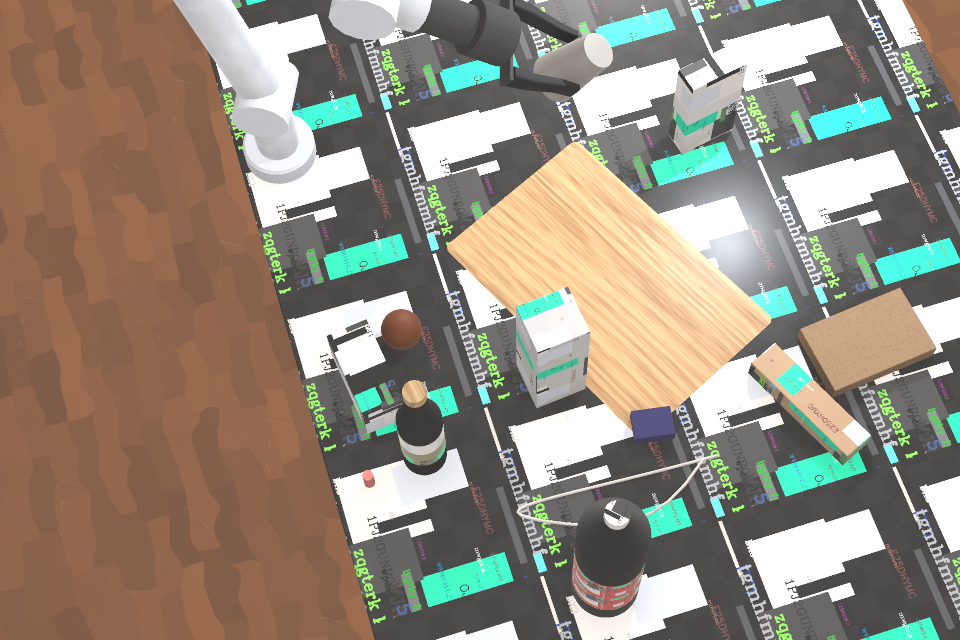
What is the direct line distance between the box at pixel (866, 342) and the block at pixel (652, 425)? Measure in centimeters.
~32 cm.
So how far away from us is the cup at pixel (575, 62) in this picture? Measure in centimeters.
~203 cm.
Give the depth of the block at pixel (652, 425) relative to the camera. Measure in centimeters.
~217 cm.
What's the range from the camera to the box at pixel (866, 342)? Measure in centimeters.
~220 cm.
does the surface at (368, 410) sit further than 340 cm away from the lens
No.
Depth-wise, which is further back, the bottle at pixel (420, 430) or the surface at (415, 123)?
The surface at (415, 123).
how far between the bottle at pixel (420, 430) and the surface at (570, 53)
Measure in centimeters.
~51 cm.
